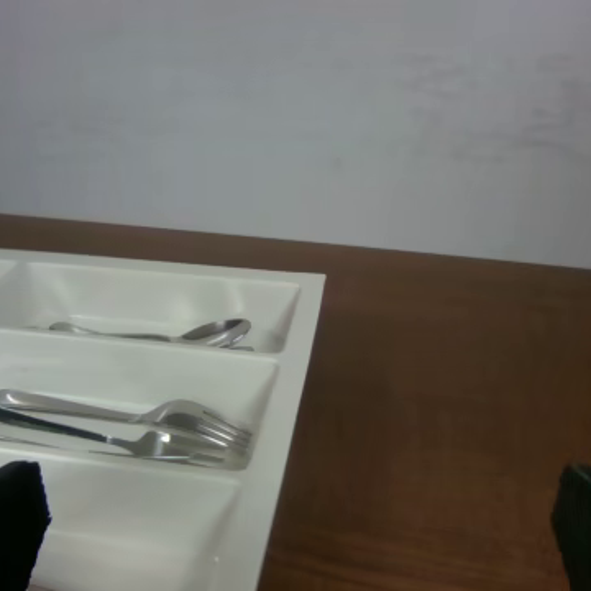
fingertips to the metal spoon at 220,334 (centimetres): 33
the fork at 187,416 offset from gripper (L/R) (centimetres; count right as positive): -7
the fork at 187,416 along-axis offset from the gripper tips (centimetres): 21
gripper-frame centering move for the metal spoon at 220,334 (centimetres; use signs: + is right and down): (-6, 13)
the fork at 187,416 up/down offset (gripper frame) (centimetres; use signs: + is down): 15
